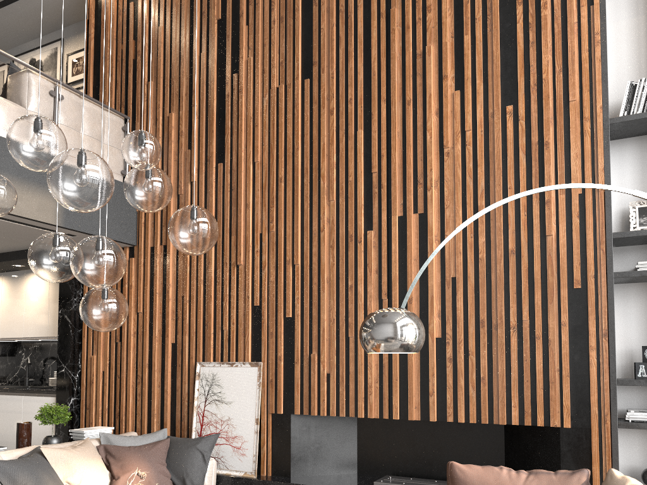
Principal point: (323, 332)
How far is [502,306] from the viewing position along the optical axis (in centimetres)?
399

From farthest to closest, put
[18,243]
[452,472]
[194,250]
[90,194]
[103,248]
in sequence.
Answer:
[18,243]
[452,472]
[194,250]
[103,248]
[90,194]

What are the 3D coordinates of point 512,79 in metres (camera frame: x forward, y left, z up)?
(4.07, -1.39, 1.86)

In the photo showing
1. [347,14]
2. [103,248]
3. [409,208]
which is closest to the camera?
[103,248]

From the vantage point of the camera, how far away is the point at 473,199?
4.16 meters

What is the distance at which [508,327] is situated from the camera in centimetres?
400

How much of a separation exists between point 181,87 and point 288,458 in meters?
3.75

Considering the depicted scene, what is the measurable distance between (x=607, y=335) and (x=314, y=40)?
3435 mm

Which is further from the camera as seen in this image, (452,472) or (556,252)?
(556,252)

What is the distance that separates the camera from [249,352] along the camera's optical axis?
195 inches

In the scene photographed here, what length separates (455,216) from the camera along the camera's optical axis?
4.18m

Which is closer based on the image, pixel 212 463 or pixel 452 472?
pixel 452 472

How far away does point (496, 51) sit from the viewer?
13.5ft

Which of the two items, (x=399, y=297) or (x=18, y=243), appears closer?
(x=399, y=297)

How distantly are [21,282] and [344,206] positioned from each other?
14.0 feet

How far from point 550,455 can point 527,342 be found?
815mm

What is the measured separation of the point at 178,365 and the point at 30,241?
1949 mm

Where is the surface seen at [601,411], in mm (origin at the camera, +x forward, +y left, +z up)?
(3702, -1859, -529)

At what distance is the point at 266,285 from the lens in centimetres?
494

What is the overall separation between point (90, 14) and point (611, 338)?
6241 millimetres

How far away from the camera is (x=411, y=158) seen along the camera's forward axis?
4.36 meters

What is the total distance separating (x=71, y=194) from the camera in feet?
6.61

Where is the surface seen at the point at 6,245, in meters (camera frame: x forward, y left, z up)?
(5.69, 3.26, 0.89)
